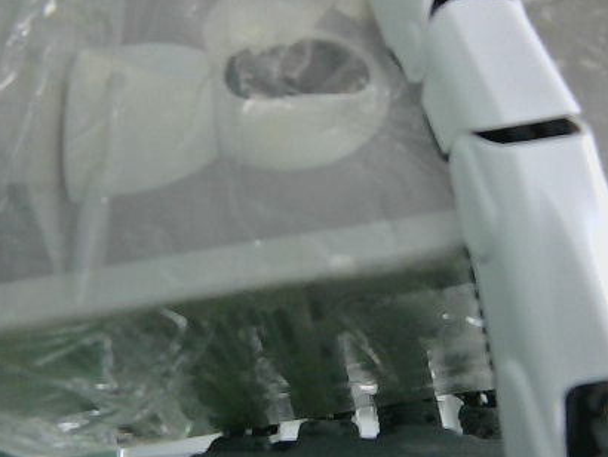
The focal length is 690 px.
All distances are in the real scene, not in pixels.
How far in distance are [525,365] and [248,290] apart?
0.06 metres

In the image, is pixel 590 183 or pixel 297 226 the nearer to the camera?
pixel 590 183

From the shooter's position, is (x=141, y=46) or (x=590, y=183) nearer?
(x=590, y=183)

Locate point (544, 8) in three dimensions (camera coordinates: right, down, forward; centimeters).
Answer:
(4.6, -4.2, 13.1)

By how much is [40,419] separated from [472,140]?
132 millimetres

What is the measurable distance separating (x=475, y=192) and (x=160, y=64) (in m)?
0.08

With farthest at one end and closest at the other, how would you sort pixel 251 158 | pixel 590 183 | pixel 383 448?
pixel 251 158, pixel 383 448, pixel 590 183

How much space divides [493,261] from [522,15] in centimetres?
4.0

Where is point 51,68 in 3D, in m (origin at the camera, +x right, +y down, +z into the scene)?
(-0.053, -0.033, 0.147)

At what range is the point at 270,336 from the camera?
0.461 feet

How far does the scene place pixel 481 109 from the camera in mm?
92

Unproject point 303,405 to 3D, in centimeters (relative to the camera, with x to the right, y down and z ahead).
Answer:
(0.0, 4.8, 18.6)

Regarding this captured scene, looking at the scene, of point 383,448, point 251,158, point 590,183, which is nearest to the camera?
point 590,183

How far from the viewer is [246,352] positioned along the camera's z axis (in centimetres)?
14.7

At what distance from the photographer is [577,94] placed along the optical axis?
0.13 meters

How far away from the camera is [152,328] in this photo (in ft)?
0.43

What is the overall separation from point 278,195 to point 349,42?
0.04 m

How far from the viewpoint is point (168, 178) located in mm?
133

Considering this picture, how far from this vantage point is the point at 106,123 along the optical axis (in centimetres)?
13.8

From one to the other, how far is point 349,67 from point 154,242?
0.05 meters

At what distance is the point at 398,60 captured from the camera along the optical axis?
0.12m

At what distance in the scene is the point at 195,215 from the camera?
129mm
